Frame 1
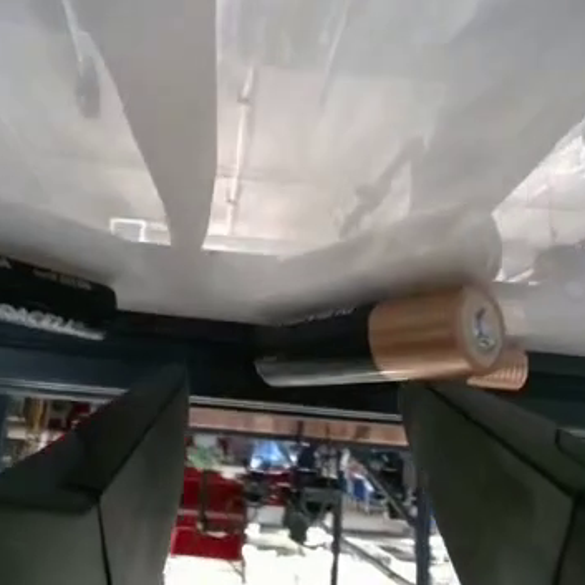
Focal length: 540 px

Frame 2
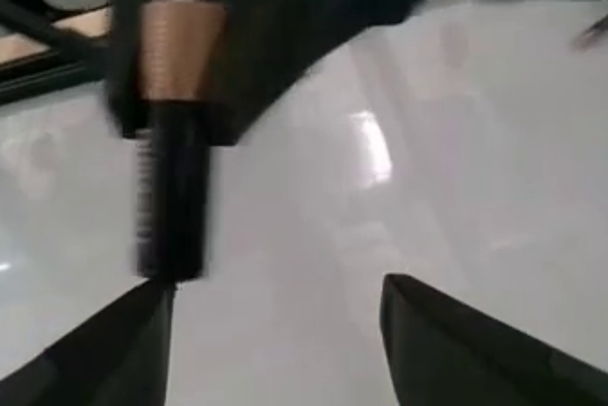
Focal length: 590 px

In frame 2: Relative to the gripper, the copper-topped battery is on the left.
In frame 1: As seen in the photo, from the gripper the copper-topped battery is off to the right.
